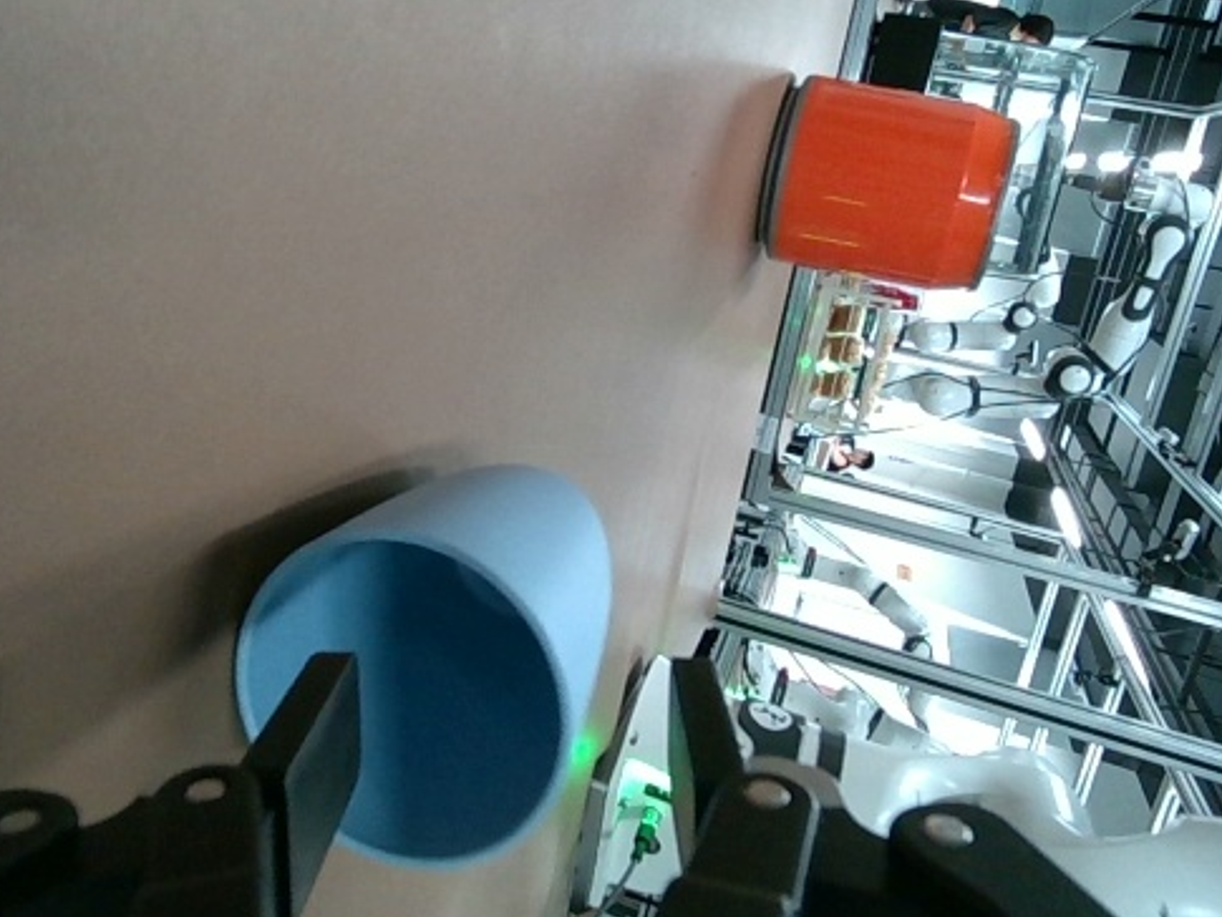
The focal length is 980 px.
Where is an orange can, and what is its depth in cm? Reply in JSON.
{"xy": [883, 185], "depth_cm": 88.4}
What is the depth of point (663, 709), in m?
0.869
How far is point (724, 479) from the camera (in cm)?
116.6
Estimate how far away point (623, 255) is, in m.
0.467
